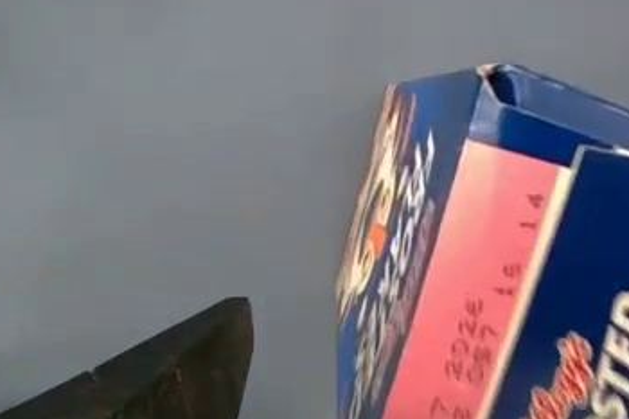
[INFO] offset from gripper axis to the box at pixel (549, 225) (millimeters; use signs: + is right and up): [9, 31]
